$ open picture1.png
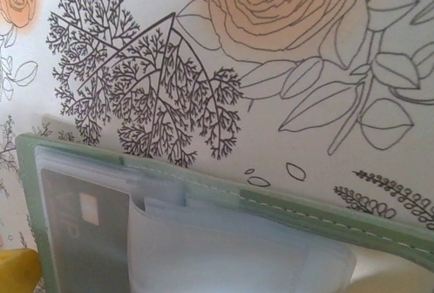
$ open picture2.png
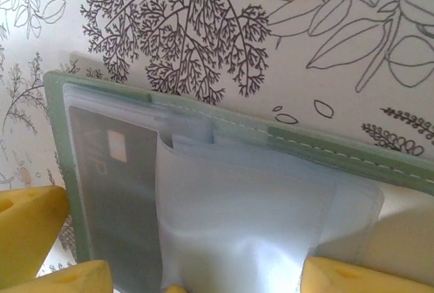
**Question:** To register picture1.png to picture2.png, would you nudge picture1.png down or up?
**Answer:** up

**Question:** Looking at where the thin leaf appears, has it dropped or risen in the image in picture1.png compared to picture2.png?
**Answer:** dropped

